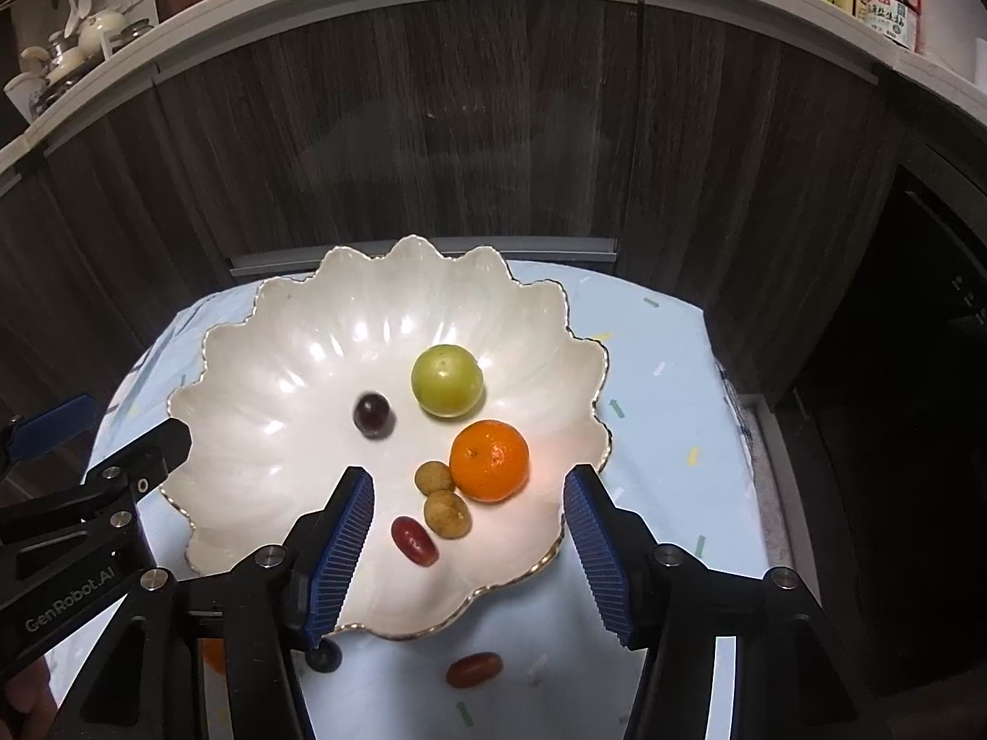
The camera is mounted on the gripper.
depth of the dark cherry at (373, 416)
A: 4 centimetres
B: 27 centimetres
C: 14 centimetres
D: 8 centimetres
B
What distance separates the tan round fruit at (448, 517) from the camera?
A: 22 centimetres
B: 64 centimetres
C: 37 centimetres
A
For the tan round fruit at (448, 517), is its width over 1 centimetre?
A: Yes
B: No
A
